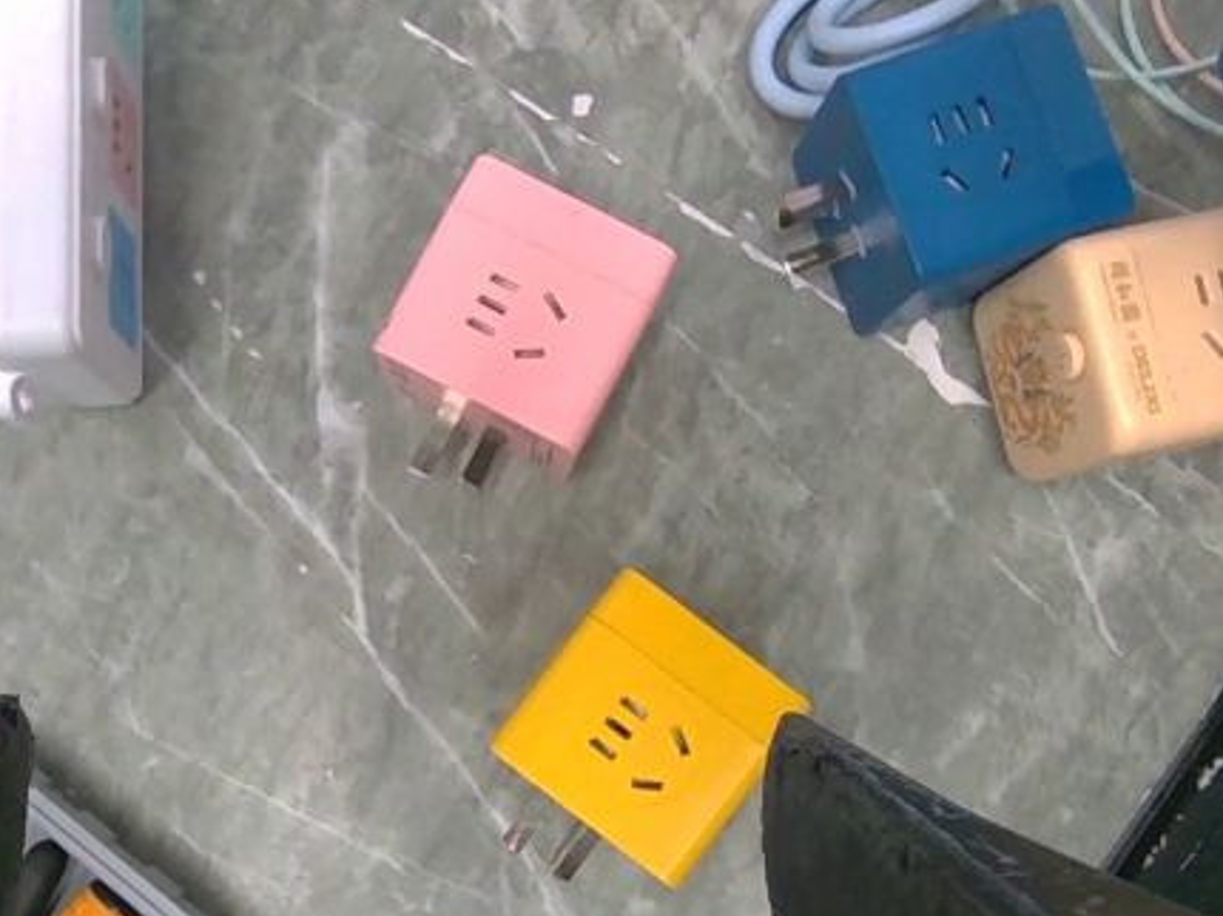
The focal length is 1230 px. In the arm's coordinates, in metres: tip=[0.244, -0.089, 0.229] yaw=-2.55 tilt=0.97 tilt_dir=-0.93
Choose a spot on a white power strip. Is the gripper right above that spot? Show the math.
White power strip: pixel (52, 132)
Where the gripper would land: (476, 703)
Error right in the image ≈ -0.102 m
Error up in the image ≈ 0.139 m
Image right, in the arm's axes = (cos(yaw), sin(yaw)) = (cos(-2.55), sin(-2.55)) = (-0.830, -0.558)
Image up, in the arm's axes = (-sin(yaw), cos(yaw)) = (0.558, -0.830)
Move = error right × image right + error up × image up = -0.102 × (-0.830, -0.558) + 0.139 × (0.558, -0.830) = (0.162, -0.058) m
New position = tip + move = (0.244, -0.089) + (0.162, -0.058) = (0.406, -0.147) m
Length of the move = √(0.162² + (-0.058)²) = 0.172 m
Lined up (within 0.02 m)? 0.172 ≥ 0.02, so no
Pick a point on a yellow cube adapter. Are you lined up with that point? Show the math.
Yellow cube adapter: pixel (647, 721)
Where the gripper would land: (476, 703)
Error right in the image ≈ 0.046 m
Error up in the image ≈ -0.003 m
Image right, in the arm's axes = (cos(yaw), sin(yaw)) = (cos(-2.55), sin(-2.55)) = (-0.830, -0.558)
Image up, in the arm's axes = (-sin(yaw), cos(yaw)) = (0.558, -0.830)
Move = error right × image right + error up × image up = 0.046 × (-0.830, -0.558) + (-0.003) × (0.558, -0.830) = (-0.040, -0.023) m
New position = tip + move = (0.244, -0.089) + (-0.040, -0.023) = (0.204, -0.112) m
Length of the move = √((-0.040)² + (-0.023)²) = 0.046 m
Lined up (within 0.02 m)? 0.046 ≥ 0.02, so no
